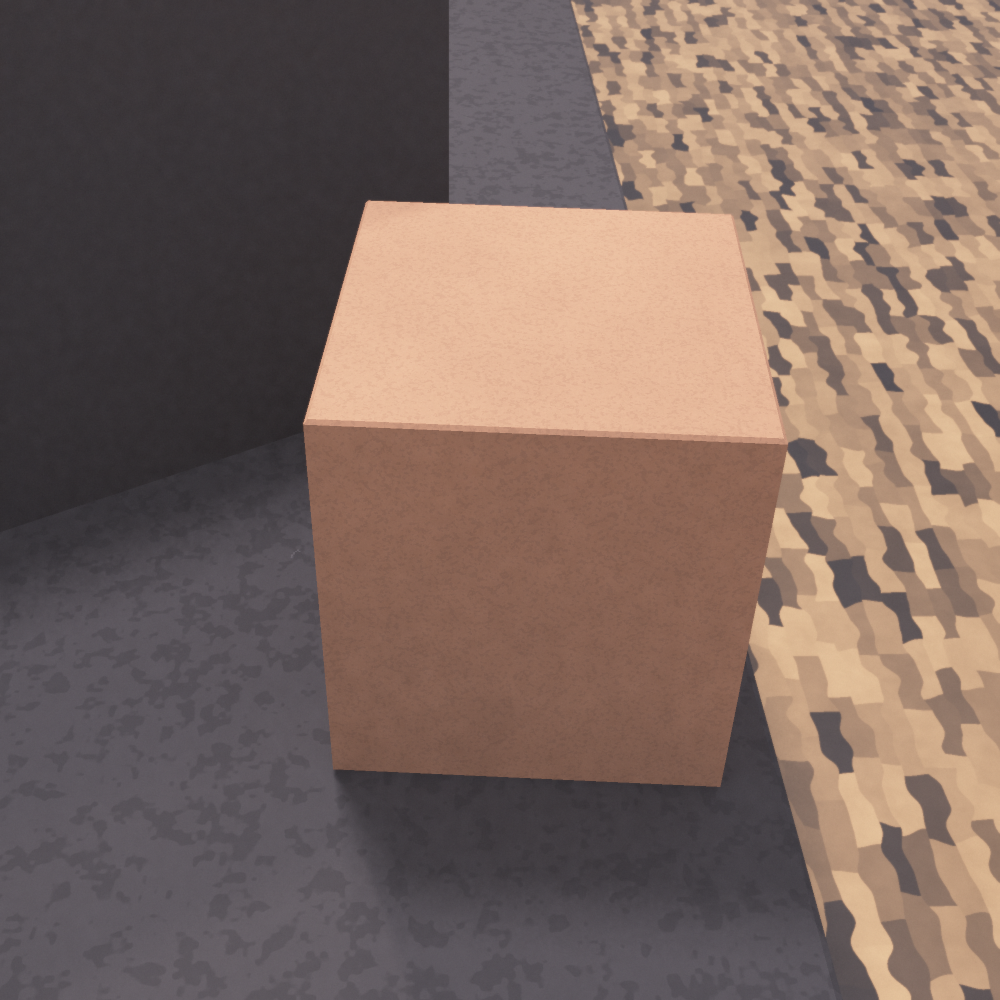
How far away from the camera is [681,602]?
263 millimetres

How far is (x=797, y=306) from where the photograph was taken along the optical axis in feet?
7.813

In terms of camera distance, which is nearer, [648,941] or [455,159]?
[648,941]

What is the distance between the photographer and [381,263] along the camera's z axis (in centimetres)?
28.9

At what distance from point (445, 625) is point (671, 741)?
6.1 cm

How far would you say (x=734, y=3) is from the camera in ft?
12.594

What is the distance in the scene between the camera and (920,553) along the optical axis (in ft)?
5.979

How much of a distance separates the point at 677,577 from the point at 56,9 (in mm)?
195

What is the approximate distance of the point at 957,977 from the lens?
1.294 m

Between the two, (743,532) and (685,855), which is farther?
(685,855)

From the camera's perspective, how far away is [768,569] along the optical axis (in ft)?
5.863

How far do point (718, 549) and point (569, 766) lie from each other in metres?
0.072

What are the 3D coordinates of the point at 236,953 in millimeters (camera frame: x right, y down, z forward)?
(-54, 93, 262)

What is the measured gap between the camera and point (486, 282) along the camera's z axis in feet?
0.927

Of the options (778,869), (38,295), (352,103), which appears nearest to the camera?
(778,869)

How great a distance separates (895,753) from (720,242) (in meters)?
1.346

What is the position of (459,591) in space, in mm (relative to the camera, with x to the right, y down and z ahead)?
(-8, 19, 263)
